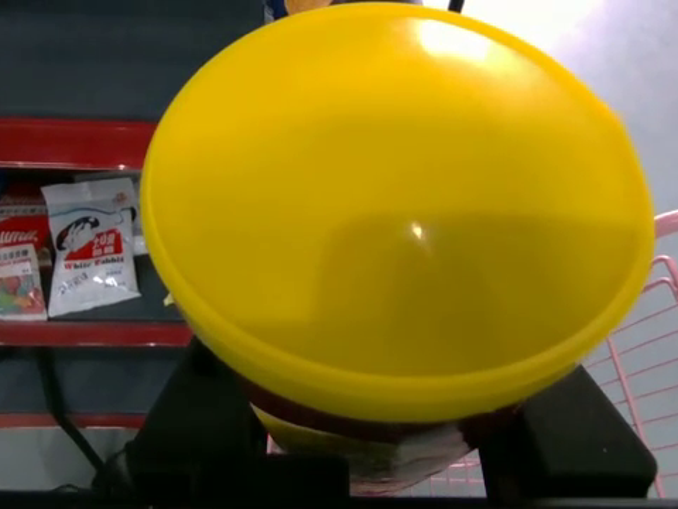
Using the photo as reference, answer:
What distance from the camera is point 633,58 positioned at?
206.9cm

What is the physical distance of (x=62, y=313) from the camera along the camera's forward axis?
67.6 centimetres

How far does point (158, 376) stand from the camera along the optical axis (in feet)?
3.338

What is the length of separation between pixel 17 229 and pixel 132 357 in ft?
1.416

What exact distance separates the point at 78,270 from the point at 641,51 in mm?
2415

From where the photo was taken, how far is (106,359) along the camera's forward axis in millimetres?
1024

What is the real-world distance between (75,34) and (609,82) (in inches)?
85.42

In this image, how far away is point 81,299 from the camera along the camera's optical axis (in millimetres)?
679

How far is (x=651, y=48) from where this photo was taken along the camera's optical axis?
82.86 inches

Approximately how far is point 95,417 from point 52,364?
0.523 ft

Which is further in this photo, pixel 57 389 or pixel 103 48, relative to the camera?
pixel 57 389

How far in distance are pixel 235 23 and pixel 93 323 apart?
488 mm

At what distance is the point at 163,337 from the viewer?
704mm

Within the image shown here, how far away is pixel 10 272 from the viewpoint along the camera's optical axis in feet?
2.222

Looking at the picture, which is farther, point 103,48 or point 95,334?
point 95,334

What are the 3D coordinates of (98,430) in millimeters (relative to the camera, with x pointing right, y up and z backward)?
(-531, -388, -1000)

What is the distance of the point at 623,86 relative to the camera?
1983mm

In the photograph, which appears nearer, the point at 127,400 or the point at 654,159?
the point at 127,400

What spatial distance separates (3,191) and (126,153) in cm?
58.2

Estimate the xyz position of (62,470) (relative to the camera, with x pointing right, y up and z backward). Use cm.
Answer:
(-59.8, -46.6, -97.8)

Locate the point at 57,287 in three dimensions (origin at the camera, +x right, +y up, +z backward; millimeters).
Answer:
(-422, -50, -678)

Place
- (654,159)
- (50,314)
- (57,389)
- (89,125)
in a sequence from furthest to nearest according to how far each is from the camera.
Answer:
(654,159) → (57,389) → (50,314) → (89,125)

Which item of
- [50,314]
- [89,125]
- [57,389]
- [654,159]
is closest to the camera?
[89,125]
